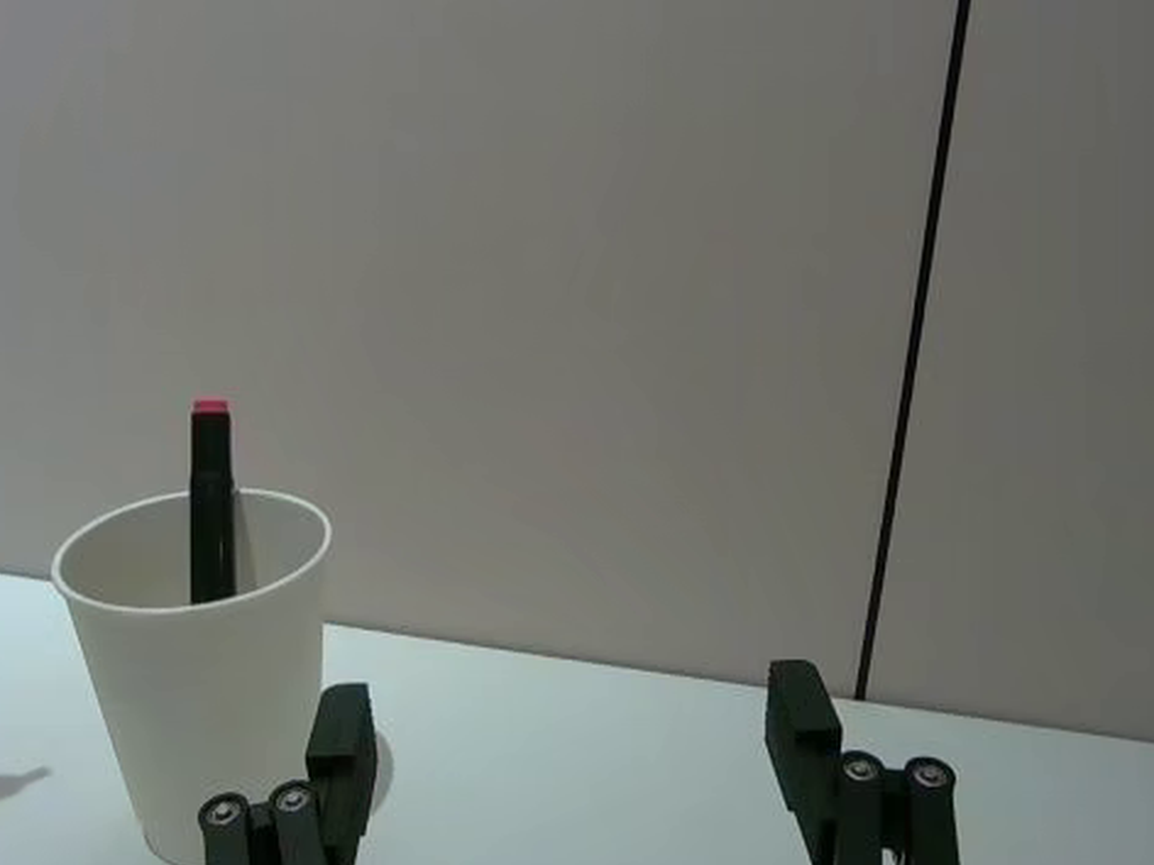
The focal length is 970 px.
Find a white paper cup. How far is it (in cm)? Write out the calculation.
Position in the image: (206, 687)
Edge pixels: (101, 709), (320, 632)
Size in the image = √((320 − 101)² + (709 − 632)²) = 232 px
Actual size ≈ 7.2 cm
Distance from the camera = focal length × actual size ÷ size in the image = 970 × 7.2 ÷ 232 = 30.1 cm
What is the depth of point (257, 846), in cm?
14.0
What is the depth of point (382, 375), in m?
0.44
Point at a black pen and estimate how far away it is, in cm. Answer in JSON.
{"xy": [213, 546], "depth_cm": 34.9}
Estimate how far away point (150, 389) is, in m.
0.47
